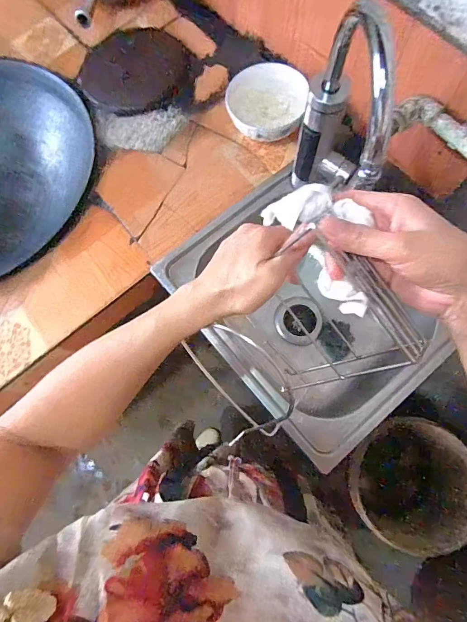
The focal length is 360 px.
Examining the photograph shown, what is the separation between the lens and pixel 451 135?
1.696 feet

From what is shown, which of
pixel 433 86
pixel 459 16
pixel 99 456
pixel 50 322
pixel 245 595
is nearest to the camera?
pixel 245 595

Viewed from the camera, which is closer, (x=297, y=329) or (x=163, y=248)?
(x=163, y=248)

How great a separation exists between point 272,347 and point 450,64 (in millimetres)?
549

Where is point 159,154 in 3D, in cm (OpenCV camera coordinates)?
(-14.7, -31.3, 71.6)

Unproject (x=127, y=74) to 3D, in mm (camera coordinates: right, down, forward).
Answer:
(-226, -503, 762)

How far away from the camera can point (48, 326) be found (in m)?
0.648

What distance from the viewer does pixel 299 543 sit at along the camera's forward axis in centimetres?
25.1

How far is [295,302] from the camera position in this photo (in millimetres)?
789

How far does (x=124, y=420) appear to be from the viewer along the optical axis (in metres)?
1.329

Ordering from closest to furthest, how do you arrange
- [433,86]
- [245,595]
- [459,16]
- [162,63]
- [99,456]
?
[245,595]
[459,16]
[433,86]
[162,63]
[99,456]

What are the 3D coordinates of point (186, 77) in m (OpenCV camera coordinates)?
(-0.100, -0.492, 0.756)

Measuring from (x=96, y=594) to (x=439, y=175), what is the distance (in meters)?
0.697

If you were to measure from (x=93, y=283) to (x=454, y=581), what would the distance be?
86.0cm

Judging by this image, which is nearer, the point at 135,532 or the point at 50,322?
the point at 135,532

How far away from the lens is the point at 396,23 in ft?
1.697

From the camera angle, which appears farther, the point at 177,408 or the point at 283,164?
the point at 177,408

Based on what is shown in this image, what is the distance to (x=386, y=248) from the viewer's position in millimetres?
263

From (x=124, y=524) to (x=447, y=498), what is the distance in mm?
724

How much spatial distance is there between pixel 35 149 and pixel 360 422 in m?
0.930

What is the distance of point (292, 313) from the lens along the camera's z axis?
78.6 cm

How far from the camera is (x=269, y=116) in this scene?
0.687 m

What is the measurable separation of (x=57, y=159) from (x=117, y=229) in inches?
12.63
